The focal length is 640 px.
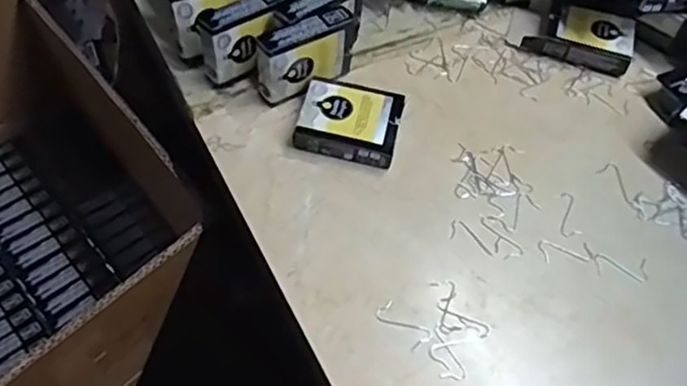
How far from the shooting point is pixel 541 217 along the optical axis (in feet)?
1.466

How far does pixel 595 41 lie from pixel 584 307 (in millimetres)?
232

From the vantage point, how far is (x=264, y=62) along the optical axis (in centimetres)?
44.6

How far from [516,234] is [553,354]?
84 millimetres

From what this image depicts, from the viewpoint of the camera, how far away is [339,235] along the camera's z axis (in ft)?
1.402

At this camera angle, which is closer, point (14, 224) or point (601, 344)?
point (601, 344)

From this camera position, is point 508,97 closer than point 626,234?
No

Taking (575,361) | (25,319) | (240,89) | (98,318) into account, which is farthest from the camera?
(25,319)

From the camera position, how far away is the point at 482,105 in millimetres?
503

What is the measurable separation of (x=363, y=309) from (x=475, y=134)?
0.168m

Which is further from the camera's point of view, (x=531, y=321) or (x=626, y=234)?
(x=626, y=234)

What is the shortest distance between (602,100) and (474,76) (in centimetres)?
10.3

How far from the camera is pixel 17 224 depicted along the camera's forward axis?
662 millimetres

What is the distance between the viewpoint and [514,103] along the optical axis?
19.85 inches

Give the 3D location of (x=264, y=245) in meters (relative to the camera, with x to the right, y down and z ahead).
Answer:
(-0.051, 0.034, 0.413)

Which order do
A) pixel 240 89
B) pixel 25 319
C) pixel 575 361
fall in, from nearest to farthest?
pixel 575 361, pixel 240 89, pixel 25 319

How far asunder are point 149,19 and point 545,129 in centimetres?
32.9

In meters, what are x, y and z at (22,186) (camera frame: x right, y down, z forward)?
(-0.340, -0.007, 0.681)

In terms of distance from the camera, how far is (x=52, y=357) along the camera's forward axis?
0.418 metres

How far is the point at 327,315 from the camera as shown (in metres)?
0.392

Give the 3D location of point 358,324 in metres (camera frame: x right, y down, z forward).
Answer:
(0.009, 0.080, 0.391)

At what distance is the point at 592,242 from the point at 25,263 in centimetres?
52.5

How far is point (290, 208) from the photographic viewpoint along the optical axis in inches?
17.12
